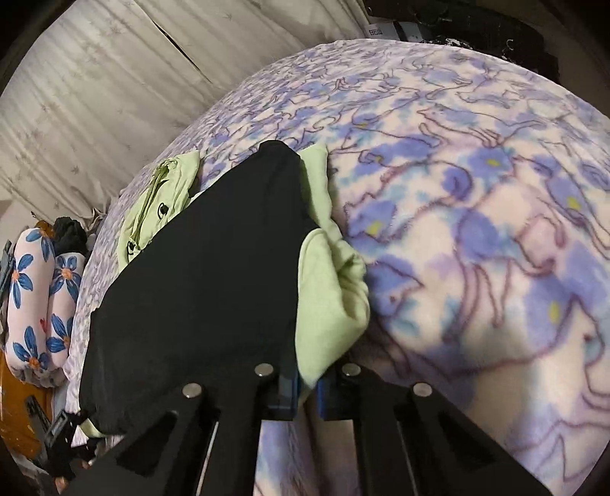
Q1. So how much further back is the spot at pixel (162, 99) than the spot at pixel (358, 81), then? Report lengths in metres.
A1. about 0.526 metres

Q2. Which object, the spot at pixel (361, 173) or the spot at pixel (262, 315), has more distance to the camera?
A2. the spot at pixel (361, 173)

Q3. How far back from the lens is the purple-flowered fleece blanket at (475, 213)? Report lengths in metres.
A3. about 0.122 metres

Q4. What's the z-distance of the spot at pixel (170, 150) from the camera? Report lengths in metres.
A4. about 0.787 metres

